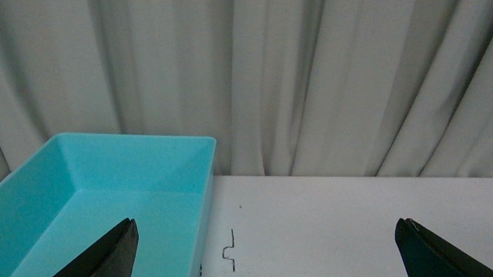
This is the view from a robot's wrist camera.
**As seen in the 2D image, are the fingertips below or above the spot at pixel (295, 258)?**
Above

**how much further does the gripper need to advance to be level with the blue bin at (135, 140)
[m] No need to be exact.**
0.35 meters

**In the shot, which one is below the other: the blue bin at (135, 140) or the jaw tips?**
The jaw tips

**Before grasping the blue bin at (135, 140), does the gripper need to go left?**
Yep

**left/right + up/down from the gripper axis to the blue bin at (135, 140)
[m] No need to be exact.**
0.15 meters left and 0.15 meters down

